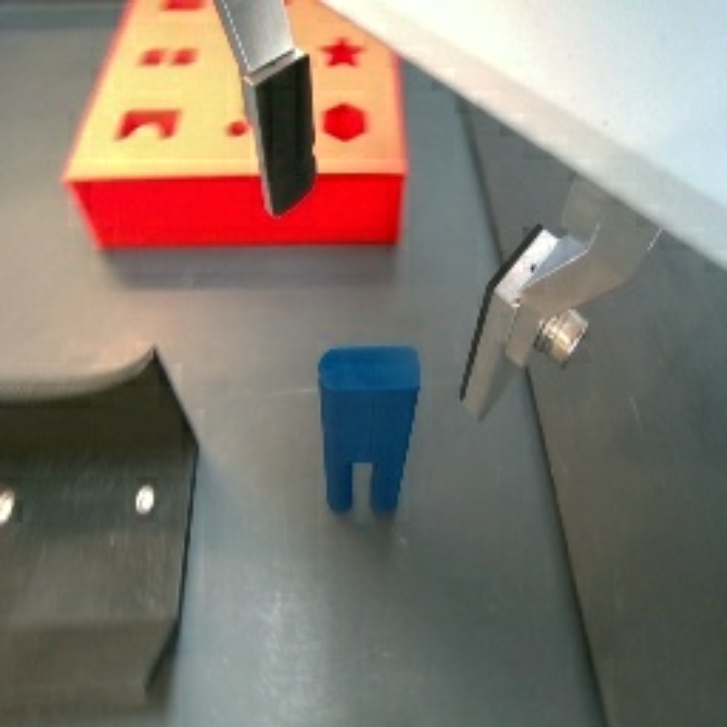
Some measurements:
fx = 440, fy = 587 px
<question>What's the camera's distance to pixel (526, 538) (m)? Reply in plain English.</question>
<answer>Roughly 0.246 m from the viewpoint.</answer>
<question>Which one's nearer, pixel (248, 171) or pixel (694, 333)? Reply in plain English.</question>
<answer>Pixel (694, 333) is closer to the camera.</answer>
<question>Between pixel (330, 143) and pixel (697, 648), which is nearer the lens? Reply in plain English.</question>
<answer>Pixel (697, 648) is the nearer one.</answer>
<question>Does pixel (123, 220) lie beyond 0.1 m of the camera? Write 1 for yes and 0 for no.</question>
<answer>1</answer>
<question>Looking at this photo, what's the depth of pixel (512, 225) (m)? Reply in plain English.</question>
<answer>Around 0.325 m.</answer>
